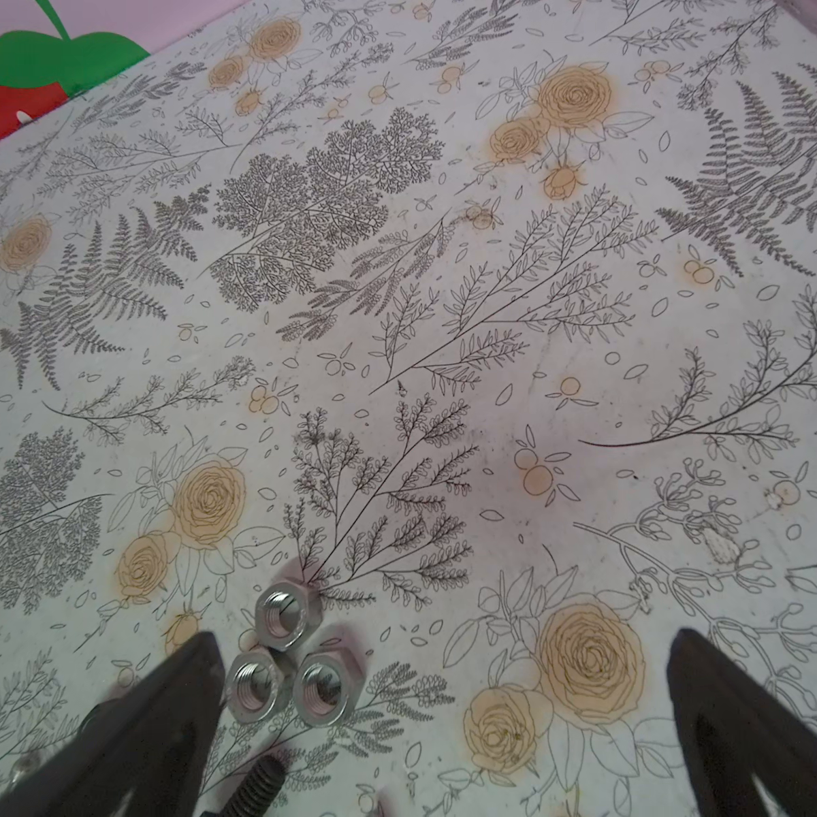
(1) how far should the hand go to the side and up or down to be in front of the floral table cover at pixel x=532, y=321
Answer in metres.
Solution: 0.04 m right; 0.02 m up
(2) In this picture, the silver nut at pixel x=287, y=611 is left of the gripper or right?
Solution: Left
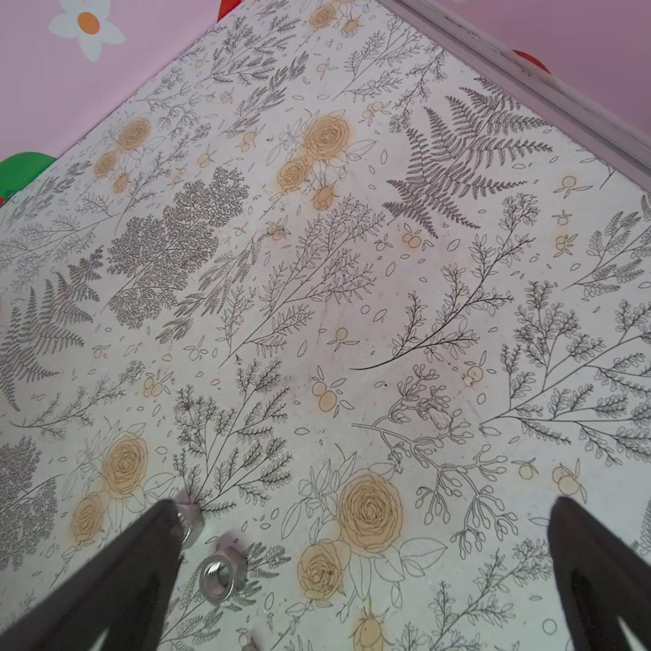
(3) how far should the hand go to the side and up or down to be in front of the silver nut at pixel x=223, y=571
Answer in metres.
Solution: 0.09 m left; 0.15 m down
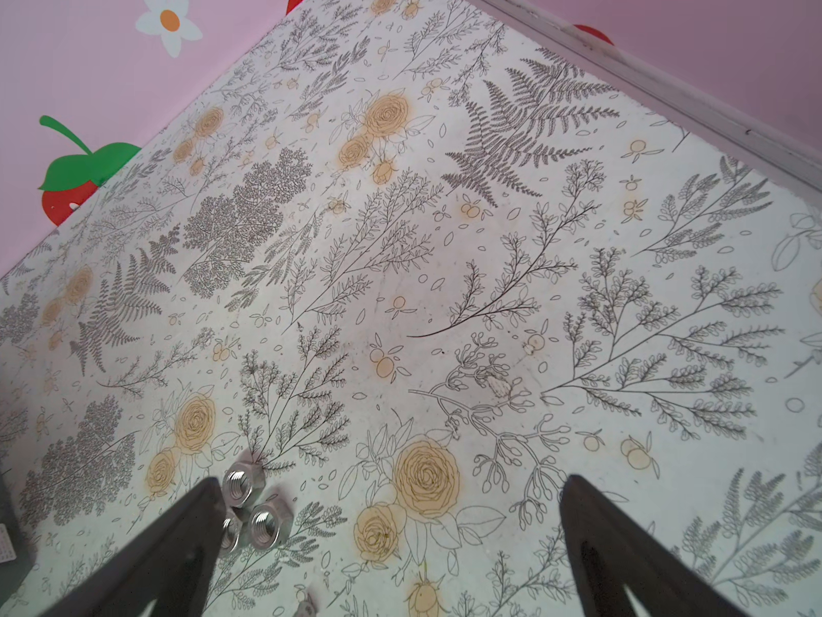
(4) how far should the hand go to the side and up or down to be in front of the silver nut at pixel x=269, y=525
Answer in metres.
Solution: 0.08 m left; 0.13 m down
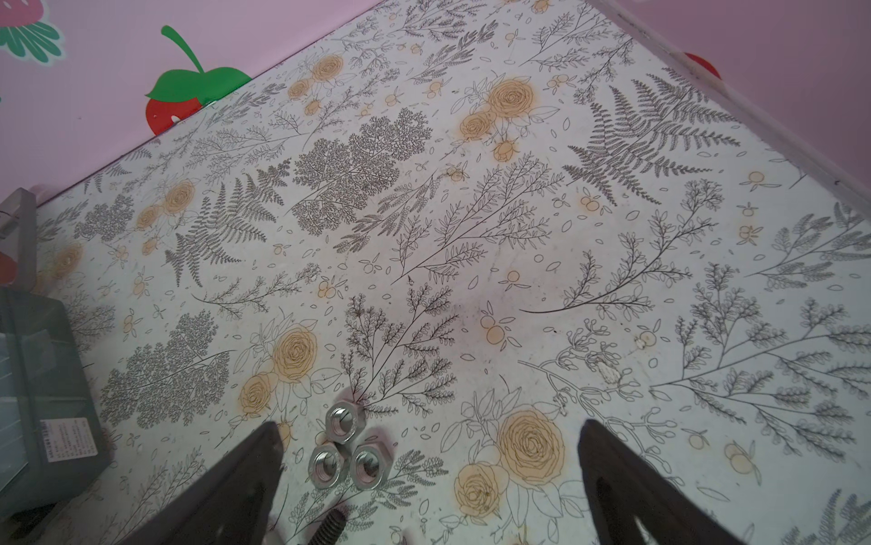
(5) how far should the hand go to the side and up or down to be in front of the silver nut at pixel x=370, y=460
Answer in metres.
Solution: 0.04 m left; 0.11 m down
